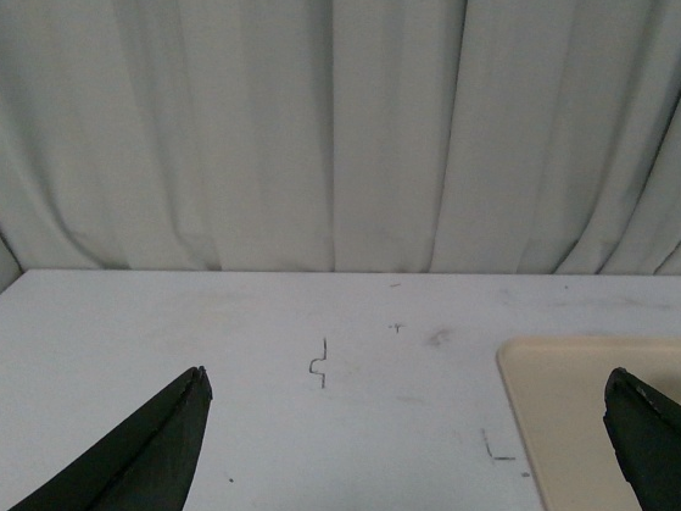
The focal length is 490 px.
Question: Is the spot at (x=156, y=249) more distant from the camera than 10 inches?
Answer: Yes

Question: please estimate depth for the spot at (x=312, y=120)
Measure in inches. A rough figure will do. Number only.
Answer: 19

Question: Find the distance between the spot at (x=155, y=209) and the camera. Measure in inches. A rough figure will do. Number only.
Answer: 22

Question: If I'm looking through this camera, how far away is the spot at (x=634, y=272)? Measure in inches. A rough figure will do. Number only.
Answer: 24

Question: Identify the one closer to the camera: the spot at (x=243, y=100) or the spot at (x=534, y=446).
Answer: spot at (x=534, y=446)

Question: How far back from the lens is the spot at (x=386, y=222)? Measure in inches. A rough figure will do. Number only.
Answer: 22

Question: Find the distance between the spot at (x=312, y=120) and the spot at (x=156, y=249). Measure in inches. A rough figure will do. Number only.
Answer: 10

